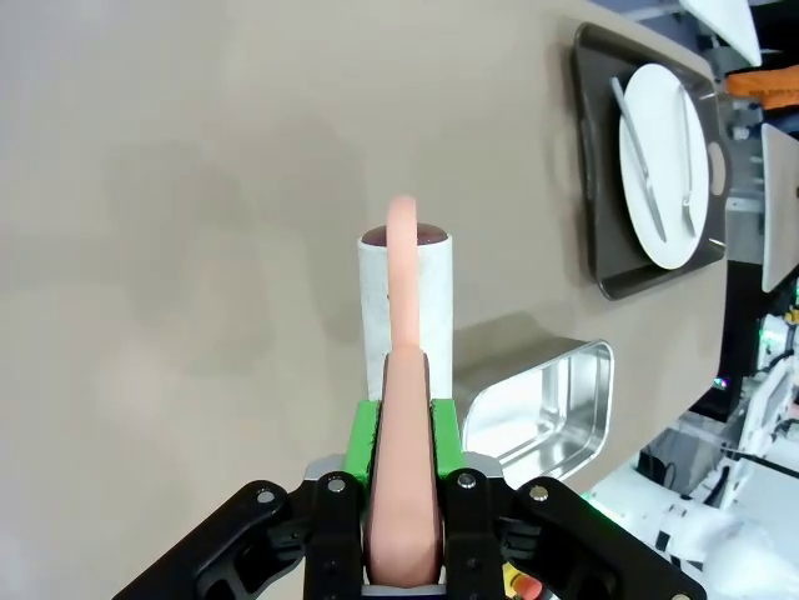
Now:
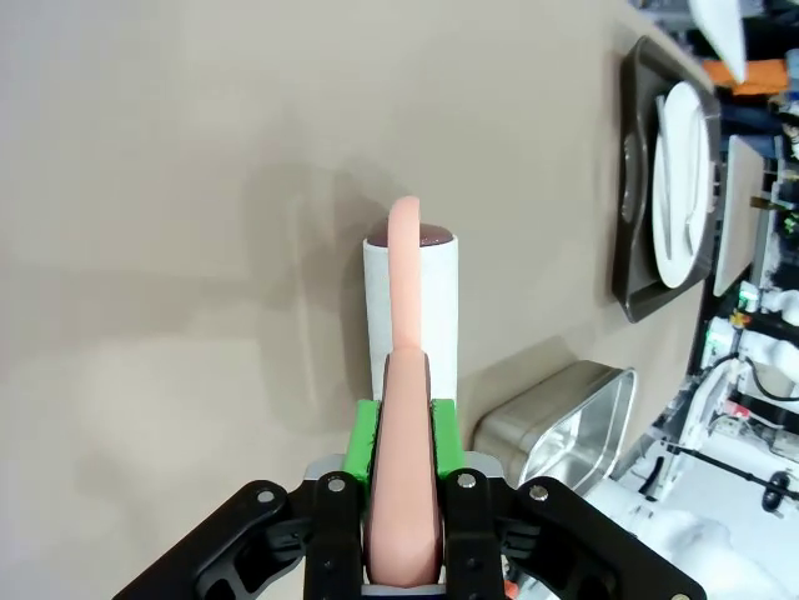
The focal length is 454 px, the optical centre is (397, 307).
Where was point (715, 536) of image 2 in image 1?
[753, 536]
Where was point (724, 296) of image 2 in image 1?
[776, 293]
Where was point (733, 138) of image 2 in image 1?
[765, 126]
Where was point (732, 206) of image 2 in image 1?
[772, 200]
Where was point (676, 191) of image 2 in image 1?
[661, 172]
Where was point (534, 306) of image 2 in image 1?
[488, 283]
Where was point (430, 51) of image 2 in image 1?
[344, 72]
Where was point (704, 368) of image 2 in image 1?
[760, 368]
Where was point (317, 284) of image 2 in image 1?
[258, 258]
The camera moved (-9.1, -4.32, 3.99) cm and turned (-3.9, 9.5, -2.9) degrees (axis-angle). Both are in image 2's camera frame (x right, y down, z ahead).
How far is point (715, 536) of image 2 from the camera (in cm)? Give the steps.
In image 1: (753, 536)
Lens distortion: too large to triangulate
Depth ≈ 58.1 cm
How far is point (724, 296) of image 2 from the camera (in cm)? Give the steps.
In image 1: (776, 293)
Lens distortion: too large to triangulate
Depth ≈ 159.0 cm
